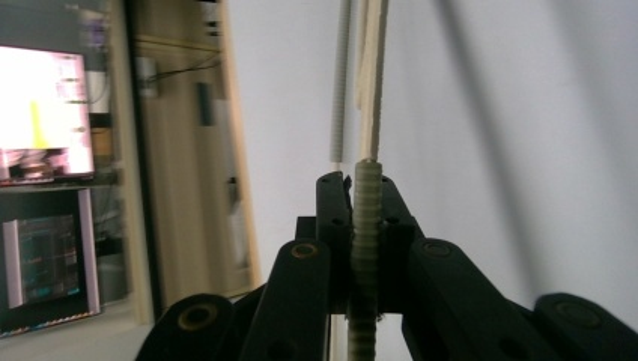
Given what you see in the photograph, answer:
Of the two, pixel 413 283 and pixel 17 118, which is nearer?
pixel 413 283

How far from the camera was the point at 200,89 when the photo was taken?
5.037ft

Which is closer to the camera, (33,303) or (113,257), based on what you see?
(33,303)

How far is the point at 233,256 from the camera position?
1.502 meters

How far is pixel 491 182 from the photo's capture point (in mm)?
192

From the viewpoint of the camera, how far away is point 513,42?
175 mm

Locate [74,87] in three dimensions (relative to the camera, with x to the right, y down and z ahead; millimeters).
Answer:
(-1160, -438, 1532)

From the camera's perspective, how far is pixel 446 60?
211 mm

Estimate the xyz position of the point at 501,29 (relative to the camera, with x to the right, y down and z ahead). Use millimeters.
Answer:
(101, -84, 180)

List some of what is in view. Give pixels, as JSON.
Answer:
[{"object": "hanger", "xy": [366, 226]}]

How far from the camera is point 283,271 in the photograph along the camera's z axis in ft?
0.220

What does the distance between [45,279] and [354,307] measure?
192.4cm

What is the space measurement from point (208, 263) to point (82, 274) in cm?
65.7

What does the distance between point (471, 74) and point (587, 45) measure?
2.25 inches

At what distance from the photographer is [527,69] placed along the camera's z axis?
17.2 centimetres

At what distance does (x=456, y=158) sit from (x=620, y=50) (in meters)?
0.092

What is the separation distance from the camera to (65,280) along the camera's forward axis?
4.951 ft

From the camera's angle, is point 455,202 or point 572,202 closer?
point 572,202
